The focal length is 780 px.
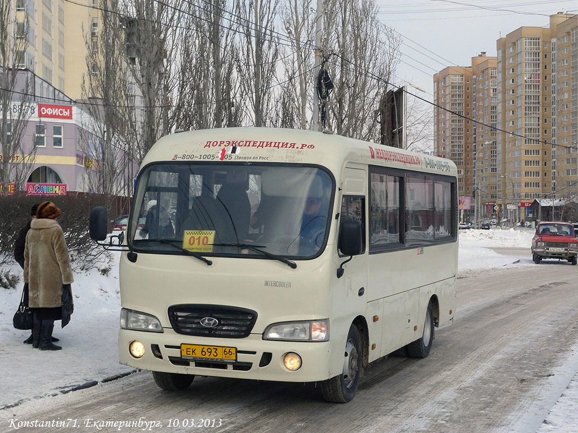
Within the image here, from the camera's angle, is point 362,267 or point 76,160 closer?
point 362,267

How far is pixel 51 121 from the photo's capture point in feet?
184

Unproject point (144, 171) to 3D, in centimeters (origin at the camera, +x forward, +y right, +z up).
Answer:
(755, -140, 44)

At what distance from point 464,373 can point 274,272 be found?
3.51 m

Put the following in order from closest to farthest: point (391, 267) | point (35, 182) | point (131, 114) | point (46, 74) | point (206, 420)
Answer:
point (206, 420) < point (391, 267) < point (131, 114) < point (35, 182) < point (46, 74)

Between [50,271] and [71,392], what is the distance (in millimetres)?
2384

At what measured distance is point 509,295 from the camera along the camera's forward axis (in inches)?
754

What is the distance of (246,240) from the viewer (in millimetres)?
6918

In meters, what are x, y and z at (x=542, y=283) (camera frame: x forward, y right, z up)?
(23.20, 7.55, -1.99)

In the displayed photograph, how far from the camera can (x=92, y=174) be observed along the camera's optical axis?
58469 millimetres

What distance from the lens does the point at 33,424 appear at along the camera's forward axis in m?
6.34

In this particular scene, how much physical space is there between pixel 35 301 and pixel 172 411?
3.37m

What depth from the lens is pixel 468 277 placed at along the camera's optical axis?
83.7 ft

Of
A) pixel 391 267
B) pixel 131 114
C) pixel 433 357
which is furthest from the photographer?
pixel 131 114

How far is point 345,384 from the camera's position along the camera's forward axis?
24.0ft

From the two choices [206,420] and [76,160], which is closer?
[206,420]

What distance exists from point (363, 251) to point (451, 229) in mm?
4428

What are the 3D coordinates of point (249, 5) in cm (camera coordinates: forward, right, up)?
(3141, -158, 853)

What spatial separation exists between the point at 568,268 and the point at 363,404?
2642 centimetres

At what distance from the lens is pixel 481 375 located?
29.3 ft

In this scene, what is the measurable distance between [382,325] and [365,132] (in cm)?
2454

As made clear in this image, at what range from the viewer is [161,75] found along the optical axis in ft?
88.4

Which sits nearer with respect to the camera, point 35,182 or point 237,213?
point 237,213
